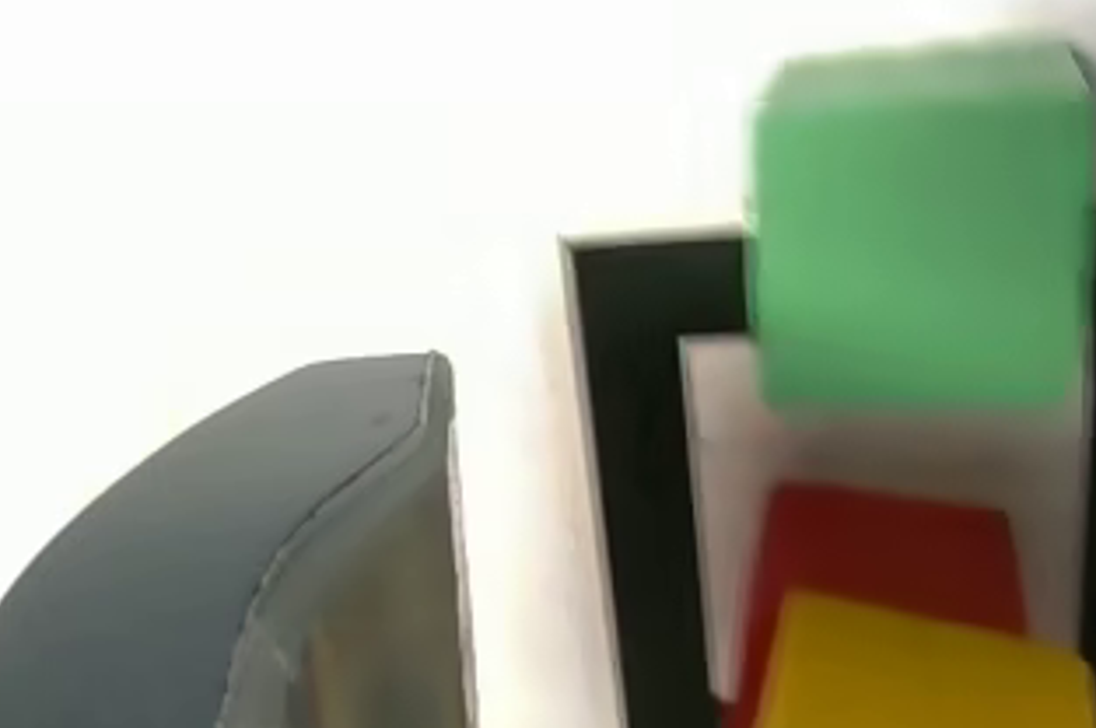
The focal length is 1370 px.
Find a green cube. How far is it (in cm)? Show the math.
Position in the image: (919, 176)
Edge pixels: (754, 224), (1090, 224)
Span in pixels = 1090 − 754 = 336 px
Physical span ≈ 3.9 cm
Depth = focal length × physical span / span in pixels = 1370 × 3.9 / 336 = 15.9 cm
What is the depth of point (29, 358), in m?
0.268
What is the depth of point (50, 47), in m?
0.236
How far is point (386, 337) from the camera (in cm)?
24.2
